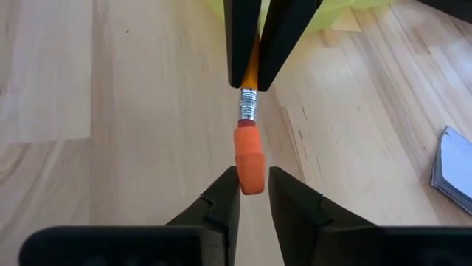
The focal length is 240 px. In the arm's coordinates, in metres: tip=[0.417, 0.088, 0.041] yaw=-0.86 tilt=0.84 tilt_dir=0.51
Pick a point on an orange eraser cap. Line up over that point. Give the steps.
Orange eraser cap: at (248, 158)
Spot straight below the gripper: (256, 174)
Error right in the picture ~ -0.010 m
Error up in the picture ~ -0.001 m
Picture right, in the arm's axes = (cos(yaw), sin(yaw)) = (cos(-0.86), sin(-0.86)) = (0.652, -0.758)
Picture up, in the arm's axes = (-sin(yaw), cos(yaw)) = (0.758, 0.652)
Move = error right * picture right + error up * picture up = -0.010 * (0.652, -0.758) + (-0.001) * (0.758, 0.652) = (-0.007, 0.007) m
Goal = tip + move = (0.417, 0.088) + (-0.007, 0.007) = (0.410, 0.095) m
Distance to move = sqrt((-0.007)**2 + 0.007**2) = 0.010 m
Lined up already (within 0.02 m)? 0.010 < 0.02, so yes
